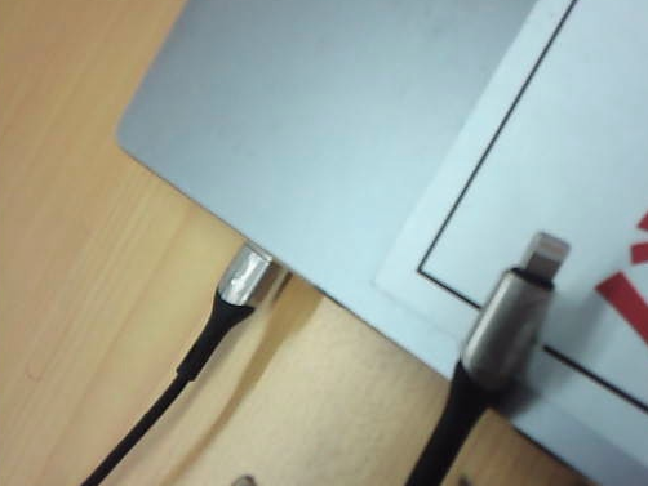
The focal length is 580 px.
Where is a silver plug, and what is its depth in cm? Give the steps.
Location: (504, 337)
Endpoints: (479, 384), (553, 237)
Apparent size = √((553 − 479)² + (384 − 237)²) = 165 px
Actual size ≈ 2.7 cm
Distance = focal length × actual size / apparent size = 580 × 2.7 / 165 = 9.5 cm
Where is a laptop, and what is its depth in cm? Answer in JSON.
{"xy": [386, 120], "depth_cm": 13.4}
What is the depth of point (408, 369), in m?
0.137
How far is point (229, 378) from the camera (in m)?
0.168
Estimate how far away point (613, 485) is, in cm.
8.7
